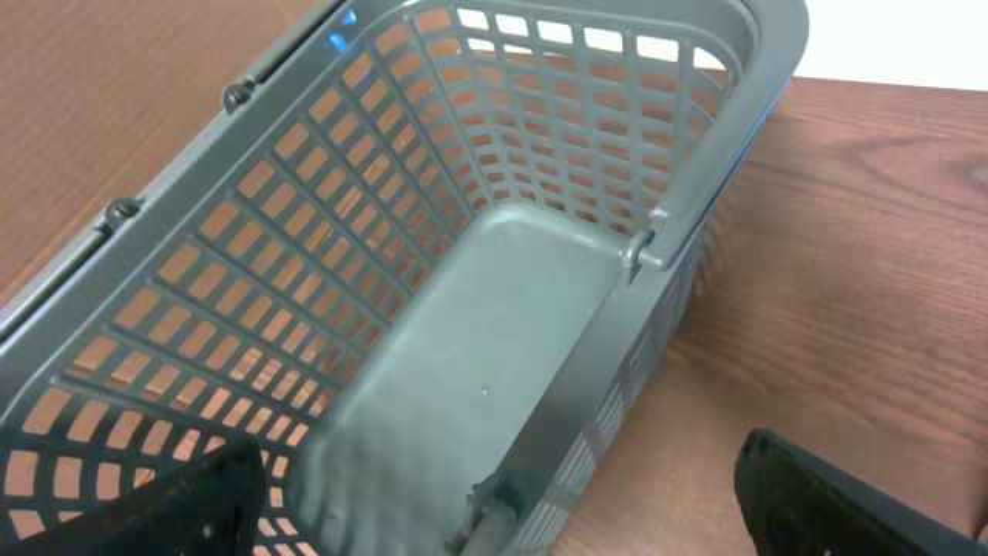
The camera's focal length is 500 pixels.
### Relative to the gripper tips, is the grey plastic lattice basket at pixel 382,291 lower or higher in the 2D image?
higher

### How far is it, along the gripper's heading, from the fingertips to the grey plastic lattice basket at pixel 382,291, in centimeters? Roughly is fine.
33 centimeters

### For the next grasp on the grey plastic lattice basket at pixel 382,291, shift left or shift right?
left

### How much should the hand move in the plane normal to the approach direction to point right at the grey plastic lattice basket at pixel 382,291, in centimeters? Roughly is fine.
11 centimeters left, 14 centimeters down

